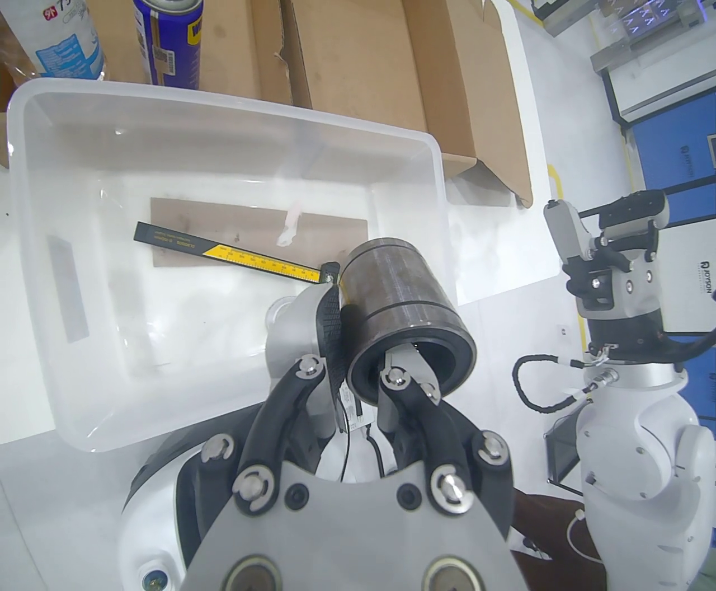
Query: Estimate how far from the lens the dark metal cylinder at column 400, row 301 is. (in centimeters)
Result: Approximately 11.1 centimeters.
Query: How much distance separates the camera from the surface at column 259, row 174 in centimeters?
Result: The camera is 25.7 centimeters from the surface at column 259, row 174.
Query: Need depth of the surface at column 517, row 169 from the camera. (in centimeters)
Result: 46.3 centimeters from the camera.
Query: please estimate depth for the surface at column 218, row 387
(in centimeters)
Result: I'd say 24.5 centimeters.
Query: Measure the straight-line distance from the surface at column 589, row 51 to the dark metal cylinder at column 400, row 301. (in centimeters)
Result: It comes to 484.7 centimeters.
